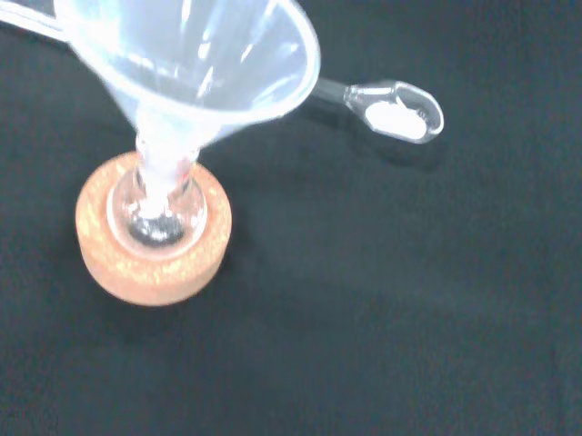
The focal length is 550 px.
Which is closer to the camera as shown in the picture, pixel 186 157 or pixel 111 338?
pixel 186 157

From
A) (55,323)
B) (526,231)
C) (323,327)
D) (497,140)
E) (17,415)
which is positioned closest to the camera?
(17,415)

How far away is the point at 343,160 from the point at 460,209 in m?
0.089

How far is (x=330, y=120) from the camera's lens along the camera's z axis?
390mm

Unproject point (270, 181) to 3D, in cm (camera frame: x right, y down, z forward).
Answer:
(-1.5, -2.4, 35.5)

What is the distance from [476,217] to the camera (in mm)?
387

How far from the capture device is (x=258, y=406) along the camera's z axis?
29.3 cm

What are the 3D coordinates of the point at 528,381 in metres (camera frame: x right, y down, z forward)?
(0.143, 0.099, 0.341)

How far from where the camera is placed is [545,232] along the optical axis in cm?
39.6

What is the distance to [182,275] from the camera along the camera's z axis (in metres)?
0.283

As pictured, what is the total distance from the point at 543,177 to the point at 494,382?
6.65 inches

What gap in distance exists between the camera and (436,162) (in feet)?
1.308

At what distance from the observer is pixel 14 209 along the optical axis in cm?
30.4

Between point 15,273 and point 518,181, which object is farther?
point 518,181

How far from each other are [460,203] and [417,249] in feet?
0.175

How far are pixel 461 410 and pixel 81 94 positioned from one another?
29.5 centimetres

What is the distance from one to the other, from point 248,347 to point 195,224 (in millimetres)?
75

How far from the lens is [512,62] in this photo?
0.469 meters

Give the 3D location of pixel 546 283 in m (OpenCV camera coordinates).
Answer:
(0.170, 0.044, 0.377)

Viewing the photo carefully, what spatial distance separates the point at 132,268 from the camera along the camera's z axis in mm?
277

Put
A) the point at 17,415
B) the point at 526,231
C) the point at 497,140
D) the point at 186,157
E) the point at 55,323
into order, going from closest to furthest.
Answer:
the point at 186,157 → the point at 17,415 → the point at 55,323 → the point at 526,231 → the point at 497,140

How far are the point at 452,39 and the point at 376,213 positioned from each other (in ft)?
0.623

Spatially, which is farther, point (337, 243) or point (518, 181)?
point (518, 181)
